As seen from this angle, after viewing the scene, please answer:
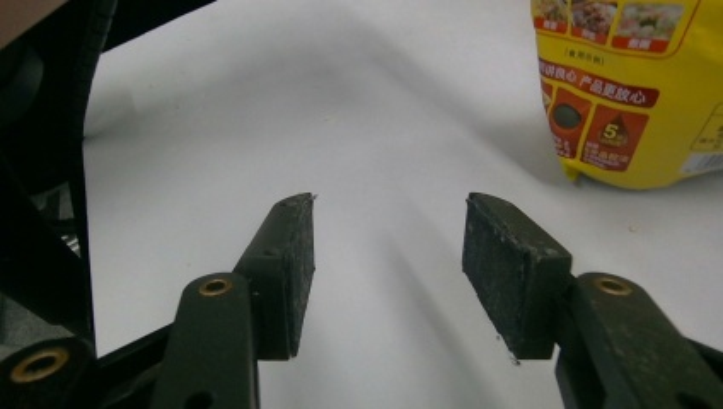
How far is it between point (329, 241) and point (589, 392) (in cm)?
12.3

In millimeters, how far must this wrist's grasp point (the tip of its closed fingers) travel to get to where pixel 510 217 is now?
37

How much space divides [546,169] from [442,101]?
0.228 ft

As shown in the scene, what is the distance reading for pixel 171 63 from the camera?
0.293 metres

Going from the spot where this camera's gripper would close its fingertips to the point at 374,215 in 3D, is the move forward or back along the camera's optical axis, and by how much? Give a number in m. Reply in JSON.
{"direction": "forward", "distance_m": 0.063}

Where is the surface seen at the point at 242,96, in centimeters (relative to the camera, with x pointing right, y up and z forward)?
(-8.0, 7.3, 25.0)

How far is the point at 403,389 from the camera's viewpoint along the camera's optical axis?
131mm

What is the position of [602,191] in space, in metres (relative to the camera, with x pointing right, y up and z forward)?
(0.104, 0.005, 0.158)

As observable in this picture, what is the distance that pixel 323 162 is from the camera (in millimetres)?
201

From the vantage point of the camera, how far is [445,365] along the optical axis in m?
0.133

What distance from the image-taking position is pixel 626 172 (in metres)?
0.144

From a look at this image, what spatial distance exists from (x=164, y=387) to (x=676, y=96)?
0.501 ft

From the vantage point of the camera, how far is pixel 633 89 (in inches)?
4.69

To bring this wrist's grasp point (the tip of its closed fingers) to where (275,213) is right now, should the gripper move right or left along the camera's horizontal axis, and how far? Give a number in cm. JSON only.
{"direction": "left", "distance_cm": 3.0}

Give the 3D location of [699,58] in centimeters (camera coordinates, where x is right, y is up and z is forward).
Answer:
(9.7, 4.2, 10.6)

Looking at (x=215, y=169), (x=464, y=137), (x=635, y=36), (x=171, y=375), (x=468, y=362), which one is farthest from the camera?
(x=215, y=169)

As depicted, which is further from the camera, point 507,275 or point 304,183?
point 304,183

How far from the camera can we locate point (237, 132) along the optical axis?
231 mm

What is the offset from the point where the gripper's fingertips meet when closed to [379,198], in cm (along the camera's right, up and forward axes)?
(0.0, 0.9, 6.8)

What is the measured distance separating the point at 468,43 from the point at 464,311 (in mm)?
171

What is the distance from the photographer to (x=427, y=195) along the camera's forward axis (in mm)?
175

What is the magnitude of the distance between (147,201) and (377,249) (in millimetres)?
141

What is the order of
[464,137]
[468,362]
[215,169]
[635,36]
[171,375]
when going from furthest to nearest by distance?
1. [215,169]
2. [464,137]
3. [468,362]
4. [635,36]
5. [171,375]

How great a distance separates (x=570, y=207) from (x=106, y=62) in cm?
37.0

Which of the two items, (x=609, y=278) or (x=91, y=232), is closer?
(x=609, y=278)

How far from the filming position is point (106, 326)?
0.173 meters

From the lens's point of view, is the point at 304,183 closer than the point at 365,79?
Yes
